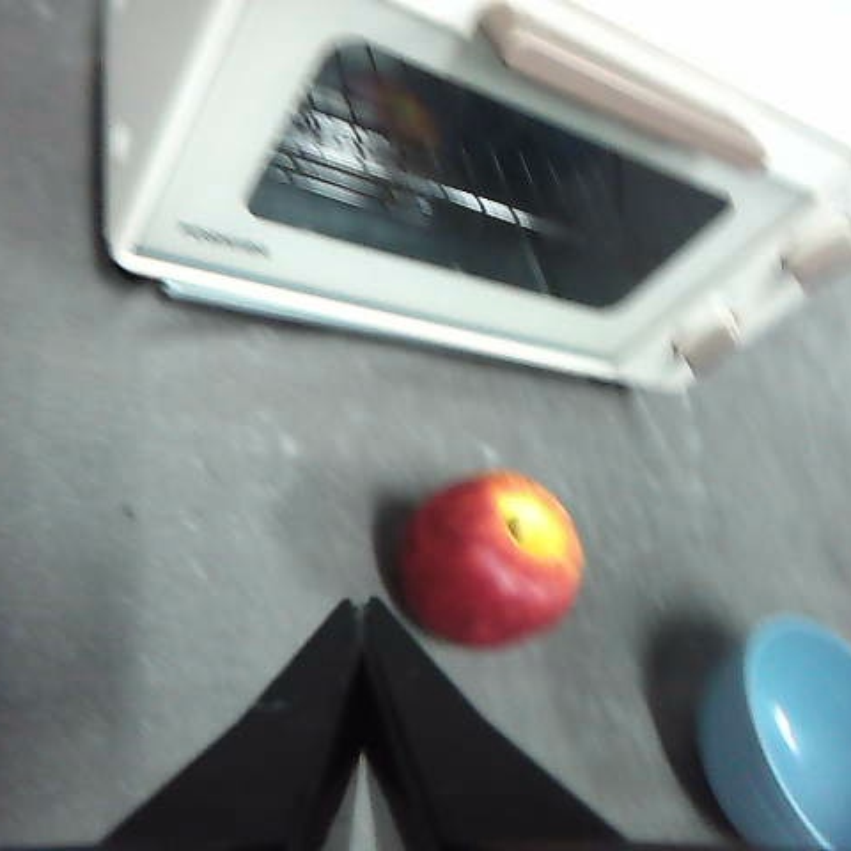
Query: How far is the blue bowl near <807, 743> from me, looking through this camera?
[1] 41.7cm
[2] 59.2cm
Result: [1] 41.7cm
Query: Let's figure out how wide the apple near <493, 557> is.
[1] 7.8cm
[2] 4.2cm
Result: [1] 7.8cm
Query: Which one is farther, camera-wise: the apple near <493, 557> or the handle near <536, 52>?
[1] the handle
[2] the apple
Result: [2] the apple
